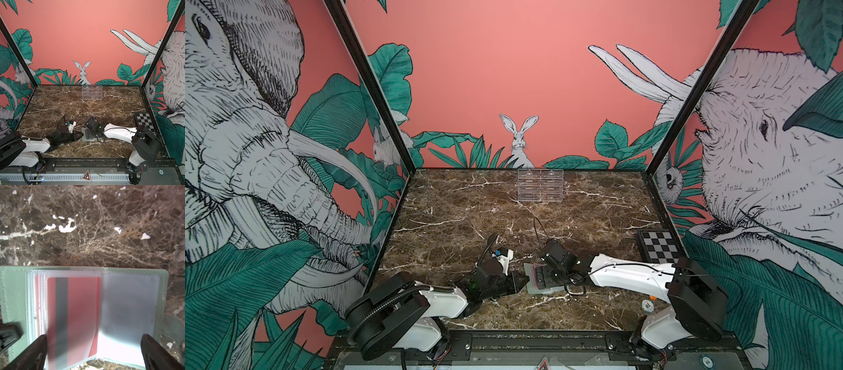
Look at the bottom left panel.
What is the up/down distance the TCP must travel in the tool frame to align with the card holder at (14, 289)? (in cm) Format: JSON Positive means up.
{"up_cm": 4.3}
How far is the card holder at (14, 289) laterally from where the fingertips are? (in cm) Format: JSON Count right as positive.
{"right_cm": -6.5}
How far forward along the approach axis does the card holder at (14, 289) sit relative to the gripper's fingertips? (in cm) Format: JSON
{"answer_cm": 1.3}
